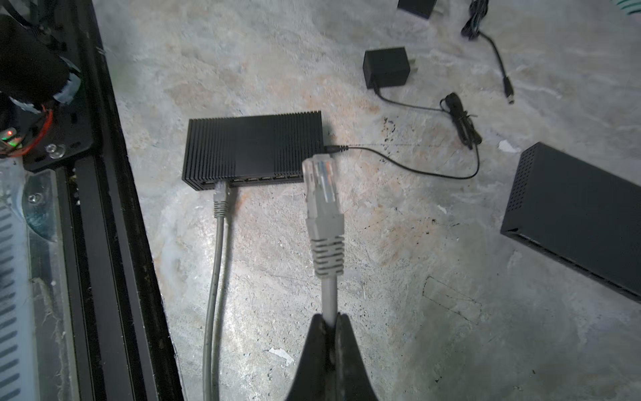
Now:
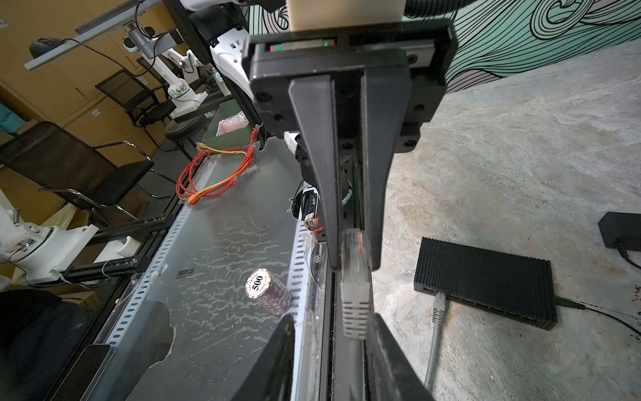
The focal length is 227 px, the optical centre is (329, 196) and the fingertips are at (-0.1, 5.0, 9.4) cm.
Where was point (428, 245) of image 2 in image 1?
[197, 128]
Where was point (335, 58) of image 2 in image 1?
out of view
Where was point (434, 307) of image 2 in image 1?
[215, 201]
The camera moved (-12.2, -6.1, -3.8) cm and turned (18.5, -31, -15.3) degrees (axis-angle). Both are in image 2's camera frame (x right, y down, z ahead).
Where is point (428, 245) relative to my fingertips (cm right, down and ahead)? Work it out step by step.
Match in image 1: (197, 128)
Lens distortion: small
With the camera's turn undone = (197, 128) rotated by (-18.5, 31, 15.3) degrees = (344, 196)
Parallax in x = 344 − 428 = -84 px
Pixels from centre = 344 − 329 = 15 px
Depth = (focal length × move right − pixels from centre × move ahead) ÷ parallax = (227 × (-12.2) − 15 × (-3.8)) ÷ (-84) = (-2769.4 − (-57)) ÷ (-84) = -2712.4 ÷ (-84) = 32.3 cm
Right of the camera ≈ 14.1 cm
Down from the camera ≈ 6.5 cm
Offset = (right, down, depth) − fingertips = (14.1, 6.5, 32.3) − (-0.1, 5.0, 9.4) = (14.2, 1.5, 22.9) cm
Is that point where the fingertips would close? no
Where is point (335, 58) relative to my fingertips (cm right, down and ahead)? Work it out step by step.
Match in image 1: out of view, so can't triangulate
Depth by eye ≈ 9.8 cm
Right of the camera ≈ 0.2 cm
Down from the camera ≈ -5.6 cm
Offset = (right, down, depth) − fingertips = (0.2, -5.6, 9.8) − (-0.1, 5.0, 9.4) = (0.3, -10.6, 0.4) cm
Is that point where the fingertips would close? no
